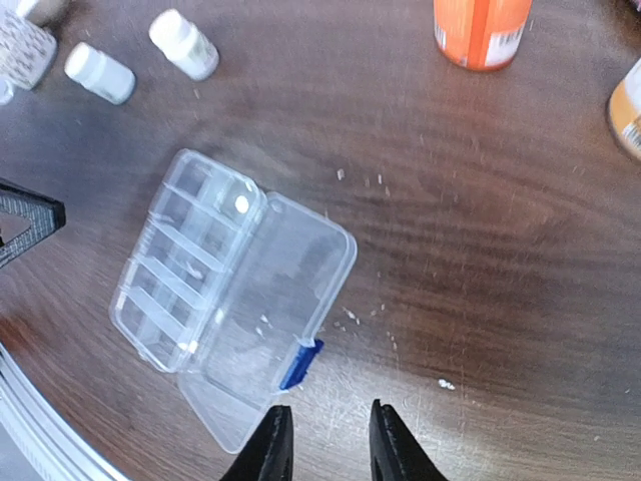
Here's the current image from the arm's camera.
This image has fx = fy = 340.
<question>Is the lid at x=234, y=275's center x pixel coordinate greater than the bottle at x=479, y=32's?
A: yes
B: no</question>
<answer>B</answer>
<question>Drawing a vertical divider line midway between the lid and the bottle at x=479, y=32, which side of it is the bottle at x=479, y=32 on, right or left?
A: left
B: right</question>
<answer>B</answer>
